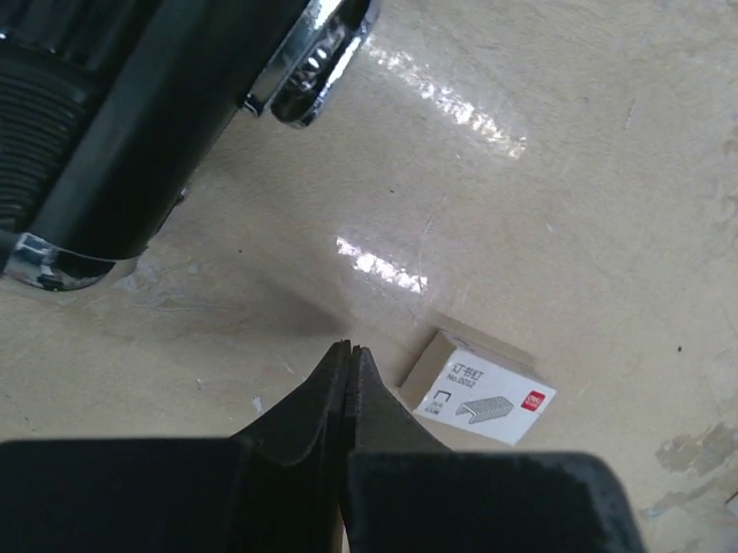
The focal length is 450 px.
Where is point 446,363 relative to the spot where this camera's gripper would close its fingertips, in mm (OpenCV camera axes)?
(33, 5, 10)

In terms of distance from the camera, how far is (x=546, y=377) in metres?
0.195

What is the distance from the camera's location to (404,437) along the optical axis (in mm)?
76

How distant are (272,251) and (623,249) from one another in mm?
132

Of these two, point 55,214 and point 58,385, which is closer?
point 55,214

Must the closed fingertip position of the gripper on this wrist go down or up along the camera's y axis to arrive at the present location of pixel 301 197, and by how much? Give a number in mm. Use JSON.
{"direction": "up", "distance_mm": 49}

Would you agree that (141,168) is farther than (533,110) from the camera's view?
No

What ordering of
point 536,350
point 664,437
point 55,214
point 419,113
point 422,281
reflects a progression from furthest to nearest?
point 664,437, point 536,350, point 422,281, point 419,113, point 55,214

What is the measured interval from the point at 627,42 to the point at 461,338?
11.1 centimetres

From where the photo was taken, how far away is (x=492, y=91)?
13.3 centimetres

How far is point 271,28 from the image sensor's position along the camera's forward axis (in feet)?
0.207

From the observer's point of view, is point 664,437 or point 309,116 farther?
point 664,437

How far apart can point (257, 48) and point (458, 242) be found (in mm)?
103

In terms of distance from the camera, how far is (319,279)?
0.148 meters

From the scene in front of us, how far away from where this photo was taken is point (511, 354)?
0.184 meters

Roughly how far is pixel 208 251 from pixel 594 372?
0.170 metres

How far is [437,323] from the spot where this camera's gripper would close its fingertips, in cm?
3.7

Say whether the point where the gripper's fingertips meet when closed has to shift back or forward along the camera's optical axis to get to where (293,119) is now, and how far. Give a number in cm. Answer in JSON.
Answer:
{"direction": "back", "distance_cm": 7.2}

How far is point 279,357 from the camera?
15.8 centimetres

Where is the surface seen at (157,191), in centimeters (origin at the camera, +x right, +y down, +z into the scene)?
(-3.4, -1.4, 6.9)

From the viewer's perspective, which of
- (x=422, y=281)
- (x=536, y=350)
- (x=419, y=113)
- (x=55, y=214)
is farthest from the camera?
(x=536, y=350)

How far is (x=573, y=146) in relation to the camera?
0.484 ft

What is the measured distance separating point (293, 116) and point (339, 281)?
8.0 cm

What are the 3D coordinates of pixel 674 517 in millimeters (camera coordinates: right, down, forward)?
(190, 152, 283)

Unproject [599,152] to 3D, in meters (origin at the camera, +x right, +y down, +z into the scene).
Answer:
(0.075, -0.043, 0.151)

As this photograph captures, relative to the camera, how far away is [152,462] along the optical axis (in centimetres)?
3.2

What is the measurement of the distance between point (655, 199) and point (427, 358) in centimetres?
10.3
